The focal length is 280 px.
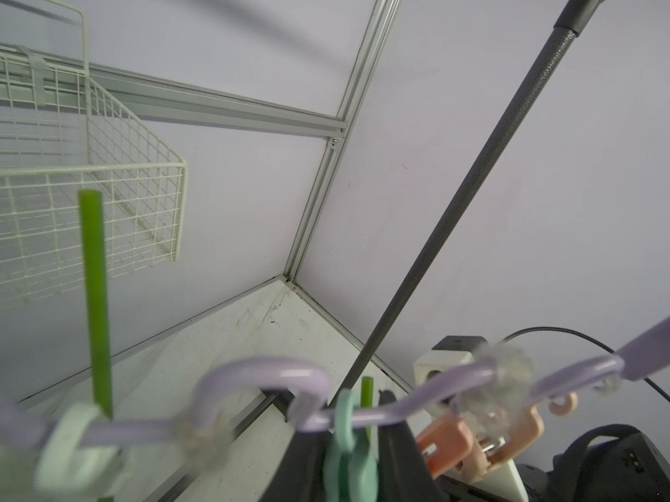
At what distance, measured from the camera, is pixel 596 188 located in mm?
409

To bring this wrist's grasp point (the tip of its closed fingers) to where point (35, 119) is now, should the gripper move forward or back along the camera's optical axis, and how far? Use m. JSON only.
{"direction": "forward", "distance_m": 0.164}

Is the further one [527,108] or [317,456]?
[527,108]

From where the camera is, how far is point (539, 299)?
49.0 cm

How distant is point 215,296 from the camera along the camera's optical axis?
2.032 feet

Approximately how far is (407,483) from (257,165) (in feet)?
1.655

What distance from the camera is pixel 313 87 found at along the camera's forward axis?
500 millimetres

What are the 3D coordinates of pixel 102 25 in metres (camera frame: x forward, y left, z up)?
(0.262, 0.204, 0.187)

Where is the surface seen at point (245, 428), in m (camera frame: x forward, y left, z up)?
(0.455, 0.138, -0.260)

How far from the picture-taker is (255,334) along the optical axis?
1.965 ft

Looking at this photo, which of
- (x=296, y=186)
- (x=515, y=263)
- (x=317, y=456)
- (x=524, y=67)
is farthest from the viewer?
(x=296, y=186)

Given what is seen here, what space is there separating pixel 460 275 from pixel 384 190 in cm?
23.0

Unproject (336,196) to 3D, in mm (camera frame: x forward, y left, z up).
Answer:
(680, -5, 123)

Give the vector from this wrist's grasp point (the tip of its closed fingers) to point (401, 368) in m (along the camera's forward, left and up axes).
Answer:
(0.603, -0.161, -0.225)

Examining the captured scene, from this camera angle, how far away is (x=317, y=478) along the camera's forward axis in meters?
0.067

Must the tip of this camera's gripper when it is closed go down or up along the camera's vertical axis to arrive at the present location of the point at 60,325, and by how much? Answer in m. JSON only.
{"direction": "down", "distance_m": 0.041}

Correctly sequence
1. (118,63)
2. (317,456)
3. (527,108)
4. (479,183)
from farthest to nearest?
(118,63) → (479,183) → (527,108) → (317,456)

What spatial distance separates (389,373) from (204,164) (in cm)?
56.1

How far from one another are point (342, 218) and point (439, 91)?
323 mm

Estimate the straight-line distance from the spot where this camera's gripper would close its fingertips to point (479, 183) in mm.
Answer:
221

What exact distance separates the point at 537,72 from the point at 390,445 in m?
0.257

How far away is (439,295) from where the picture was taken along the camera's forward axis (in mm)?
595

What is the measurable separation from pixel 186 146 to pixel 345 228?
382mm

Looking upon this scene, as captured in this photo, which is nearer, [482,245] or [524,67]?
[524,67]

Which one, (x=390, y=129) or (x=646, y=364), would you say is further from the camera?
(x=390, y=129)

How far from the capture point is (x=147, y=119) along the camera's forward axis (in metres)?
0.333

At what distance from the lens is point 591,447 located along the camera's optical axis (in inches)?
7.06
